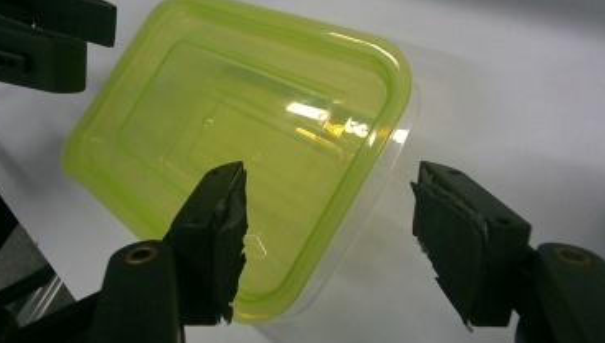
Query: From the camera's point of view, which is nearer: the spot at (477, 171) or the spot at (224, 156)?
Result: the spot at (477, 171)
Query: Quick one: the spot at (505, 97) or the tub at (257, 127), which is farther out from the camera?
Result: the tub at (257, 127)
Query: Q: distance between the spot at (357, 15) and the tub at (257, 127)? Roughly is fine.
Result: 3 inches
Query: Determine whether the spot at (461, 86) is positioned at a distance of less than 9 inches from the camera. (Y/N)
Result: Y
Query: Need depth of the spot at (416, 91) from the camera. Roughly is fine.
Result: 7 inches
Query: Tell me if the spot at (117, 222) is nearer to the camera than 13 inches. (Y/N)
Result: Y
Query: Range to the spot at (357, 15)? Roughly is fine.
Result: 8 inches
